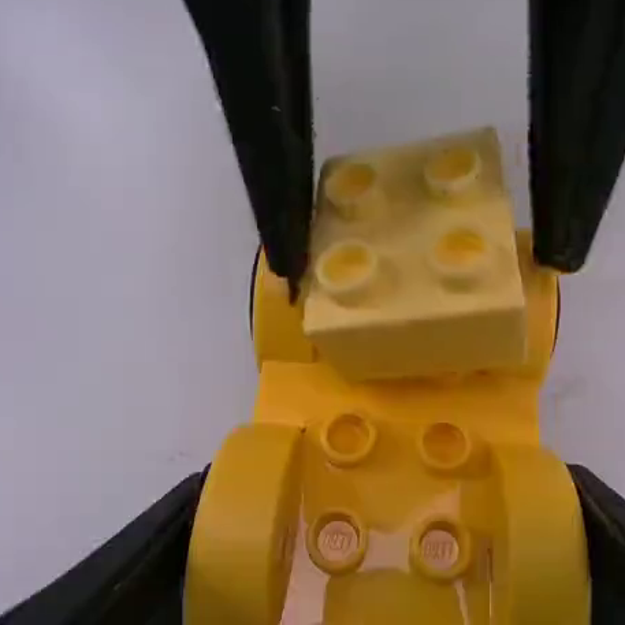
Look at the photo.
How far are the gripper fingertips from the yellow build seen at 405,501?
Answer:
0.4 inches.
